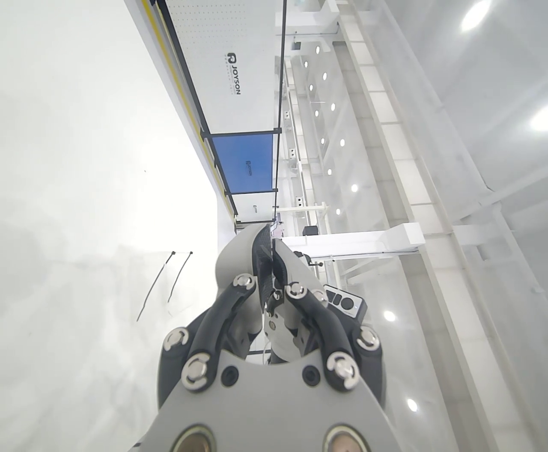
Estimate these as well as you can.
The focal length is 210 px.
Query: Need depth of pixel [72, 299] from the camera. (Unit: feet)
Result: around 0.6 feet
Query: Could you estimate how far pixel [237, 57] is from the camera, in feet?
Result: around 5.3 feet
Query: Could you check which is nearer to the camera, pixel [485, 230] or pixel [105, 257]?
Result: pixel [105, 257]
